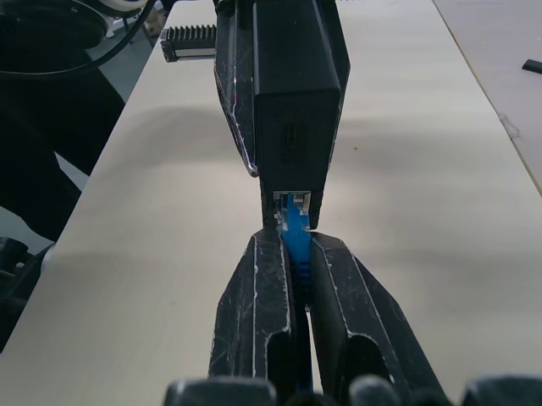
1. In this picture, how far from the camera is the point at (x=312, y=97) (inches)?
Roughly 2.8 in from the viewpoint.
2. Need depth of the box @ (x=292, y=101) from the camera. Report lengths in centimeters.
Close to 7.1 cm.
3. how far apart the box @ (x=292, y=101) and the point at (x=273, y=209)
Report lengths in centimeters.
Around 3.3 cm.
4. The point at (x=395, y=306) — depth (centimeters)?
Roughly 6.4 cm.
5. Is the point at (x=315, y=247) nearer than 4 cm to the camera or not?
no
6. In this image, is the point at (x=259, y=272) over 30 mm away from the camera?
yes
